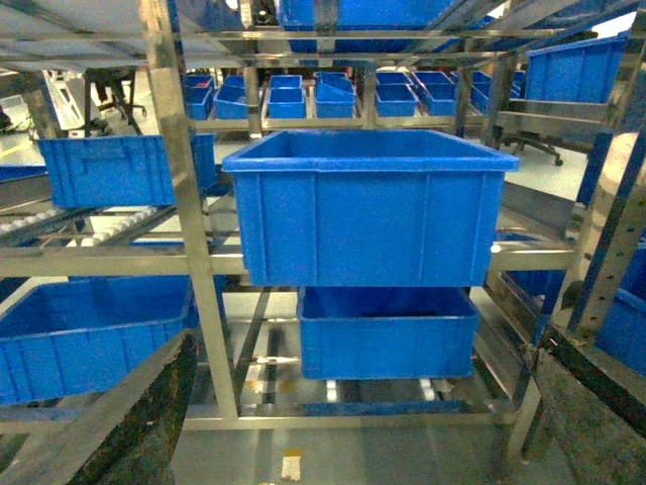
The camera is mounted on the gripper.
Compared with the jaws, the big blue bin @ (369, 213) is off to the right.
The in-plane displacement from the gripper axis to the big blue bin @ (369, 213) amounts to 3.8 centimeters to the right and 14.7 centimeters down.
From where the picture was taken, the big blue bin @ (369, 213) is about 50.7 centimeters away.
